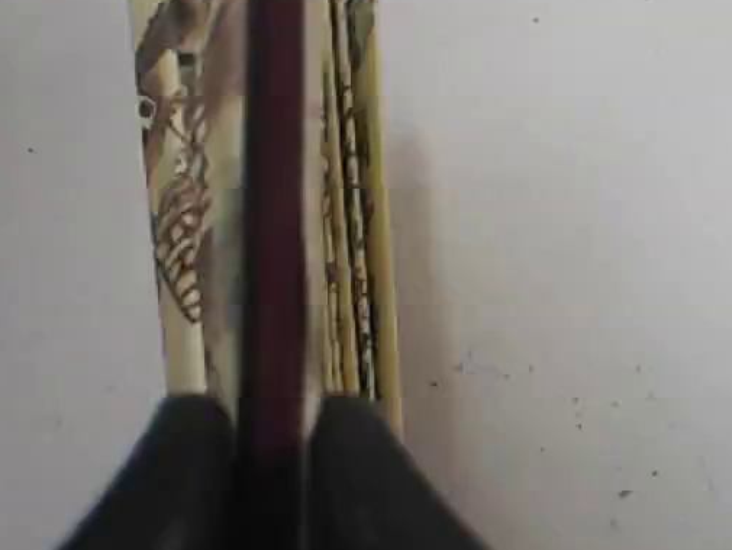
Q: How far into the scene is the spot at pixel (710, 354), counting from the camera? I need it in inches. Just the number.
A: 11.0
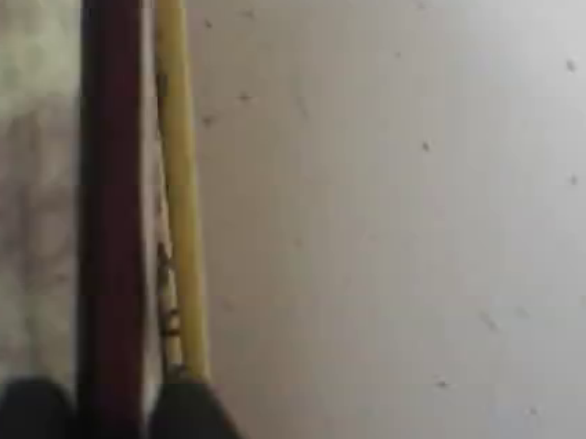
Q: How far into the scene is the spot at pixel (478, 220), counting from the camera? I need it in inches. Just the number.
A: 7.9
